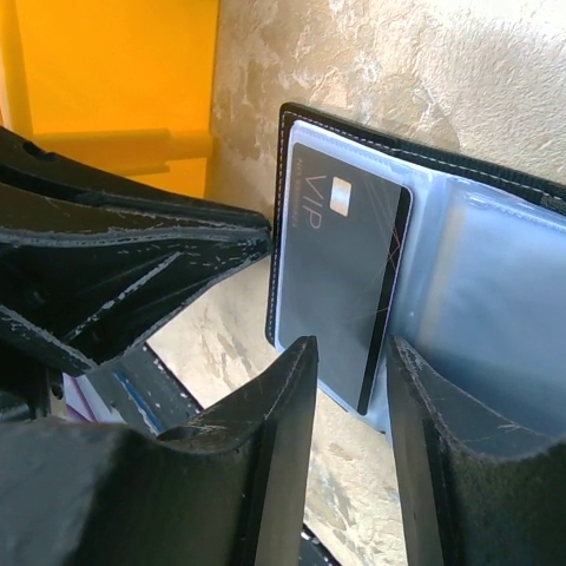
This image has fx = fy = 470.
Q: Does nudging the wallet near [565, 303] toward the right edge of the picture mean closing in on the thin credit card near [346, 215] sideways?
A: No.
Q: A vertical line sweeps across the photo from right to left. Which does it reach last, the thin credit card near [346, 215] or the wallet near [565, 303]?
A: The thin credit card.
Q: Suppose a robot must pull the yellow bin near [104, 81], not push it, so it ends up further off-centre in the image. Which side of the yellow bin near [104, 81] should the gripper hold, left or right?
A: Left.
